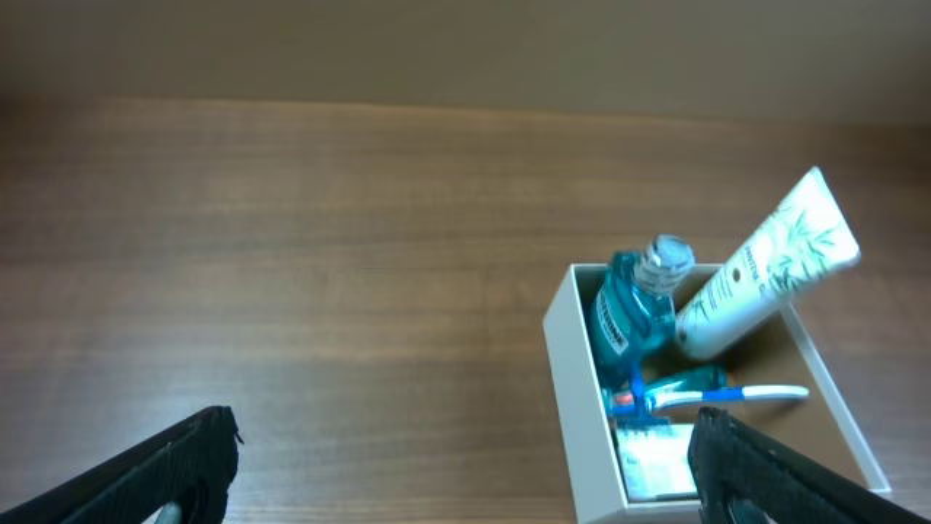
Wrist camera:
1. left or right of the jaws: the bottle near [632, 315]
Right.
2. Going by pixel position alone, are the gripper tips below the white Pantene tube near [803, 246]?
Yes.
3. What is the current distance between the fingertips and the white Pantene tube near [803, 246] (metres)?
0.319 m.
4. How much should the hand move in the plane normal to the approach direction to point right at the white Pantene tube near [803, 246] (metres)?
Right by 0.227 m and down by 0.056 m.
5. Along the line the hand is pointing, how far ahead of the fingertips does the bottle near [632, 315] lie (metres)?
0.223 m.
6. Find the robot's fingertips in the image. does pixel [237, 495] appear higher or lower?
Lower.
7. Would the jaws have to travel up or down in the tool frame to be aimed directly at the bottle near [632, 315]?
Down.
